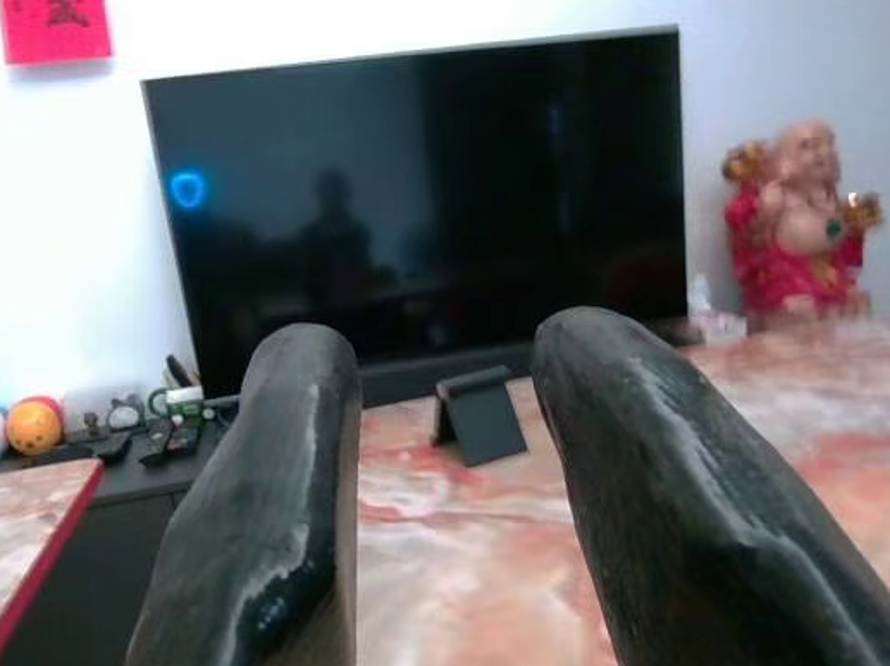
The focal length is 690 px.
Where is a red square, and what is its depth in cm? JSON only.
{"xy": [54, 11], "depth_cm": 134.3}
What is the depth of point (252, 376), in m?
0.09
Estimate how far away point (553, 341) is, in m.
0.09
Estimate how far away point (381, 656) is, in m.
0.39
